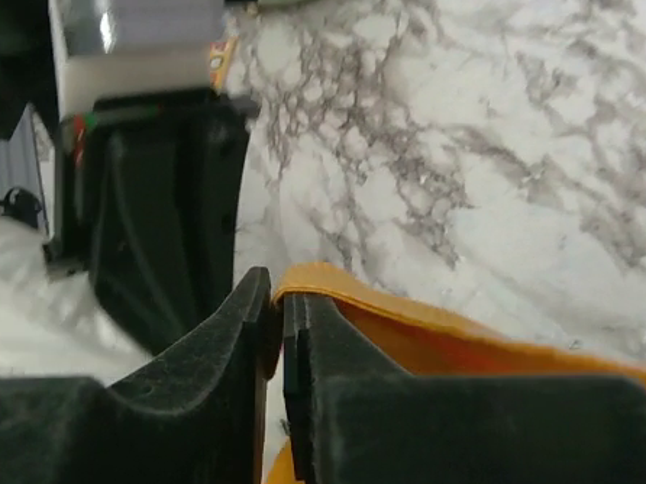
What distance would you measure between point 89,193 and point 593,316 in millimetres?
349

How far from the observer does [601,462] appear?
32 mm

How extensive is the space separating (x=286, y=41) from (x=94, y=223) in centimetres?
49.1

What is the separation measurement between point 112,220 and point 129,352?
0.07 meters

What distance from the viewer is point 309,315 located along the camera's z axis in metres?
0.11

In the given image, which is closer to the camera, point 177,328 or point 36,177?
point 177,328

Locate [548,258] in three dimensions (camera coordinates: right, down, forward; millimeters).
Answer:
(170, 12, 437)

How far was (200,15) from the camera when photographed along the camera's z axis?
165 millimetres

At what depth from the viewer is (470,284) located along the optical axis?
453mm

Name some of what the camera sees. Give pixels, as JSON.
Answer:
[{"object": "orange hem", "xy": [535, 351]}]

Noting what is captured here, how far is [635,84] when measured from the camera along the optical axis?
18.34 inches

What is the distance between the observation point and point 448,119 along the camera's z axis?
523 mm

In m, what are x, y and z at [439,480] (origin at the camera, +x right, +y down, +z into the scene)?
(0.006, 0.013, 0.032)

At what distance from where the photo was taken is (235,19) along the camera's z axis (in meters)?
0.71

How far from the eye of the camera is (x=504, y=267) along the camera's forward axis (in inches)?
17.62

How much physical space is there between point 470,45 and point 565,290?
0.26m

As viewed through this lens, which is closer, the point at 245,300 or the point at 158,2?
the point at 245,300
